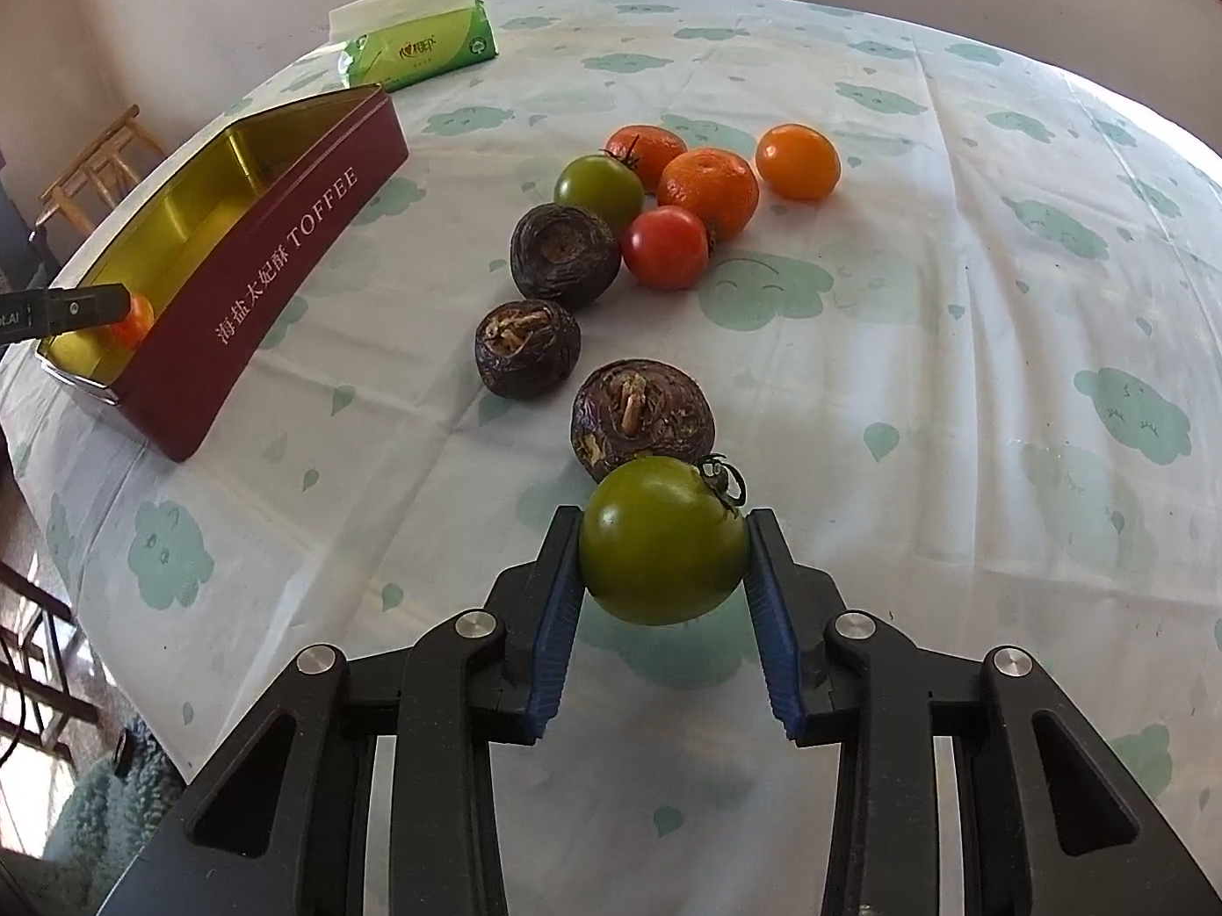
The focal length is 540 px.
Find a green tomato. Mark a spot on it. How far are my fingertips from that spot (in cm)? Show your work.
Where the fingertips would meet: pixel (667, 532), depth: about 12.9 cm
Green tomato: pixel (665, 538), depth: about 9.6 cm
Ahead = object depth - fingertip depth = 9.6 - 12.9 = -3.3 cm
Right of the fingertips: about -0.1 cm
Down from the fingertips: about -0.8 cm
Distance = sqrt(ahead^2 + right^2 + down^2) = sqrt((-3.3)^2 + (-0.1)^2 + (-0.8)^2) = 3.4 cm
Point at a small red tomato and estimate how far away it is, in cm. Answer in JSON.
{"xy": [665, 247], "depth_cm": 18.7}
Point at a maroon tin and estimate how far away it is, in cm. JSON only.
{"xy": [248, 306], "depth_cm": 19.1}
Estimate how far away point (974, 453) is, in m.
0.155
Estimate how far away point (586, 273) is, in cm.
18.5
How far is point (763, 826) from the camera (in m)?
0.097
